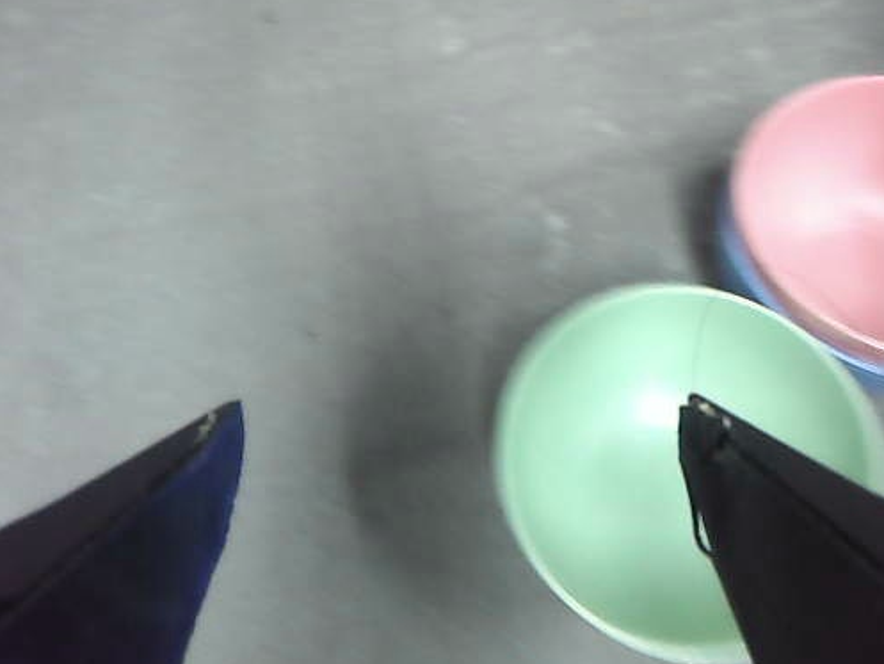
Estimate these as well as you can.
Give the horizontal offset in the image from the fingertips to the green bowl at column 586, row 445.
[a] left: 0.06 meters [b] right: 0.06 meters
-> b
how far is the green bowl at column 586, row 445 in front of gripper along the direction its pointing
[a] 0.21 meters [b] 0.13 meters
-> a
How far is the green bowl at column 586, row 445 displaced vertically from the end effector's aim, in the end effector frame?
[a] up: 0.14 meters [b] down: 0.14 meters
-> b
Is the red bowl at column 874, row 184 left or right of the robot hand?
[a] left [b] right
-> b
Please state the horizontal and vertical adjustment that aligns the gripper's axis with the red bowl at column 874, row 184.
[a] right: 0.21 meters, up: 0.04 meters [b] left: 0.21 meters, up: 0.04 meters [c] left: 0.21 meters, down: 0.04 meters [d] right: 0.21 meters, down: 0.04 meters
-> d
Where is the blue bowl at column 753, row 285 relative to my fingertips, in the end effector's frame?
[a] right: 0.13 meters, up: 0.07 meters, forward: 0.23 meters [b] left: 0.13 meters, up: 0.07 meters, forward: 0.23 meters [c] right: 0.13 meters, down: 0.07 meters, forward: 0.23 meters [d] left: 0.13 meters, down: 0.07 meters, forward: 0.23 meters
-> c
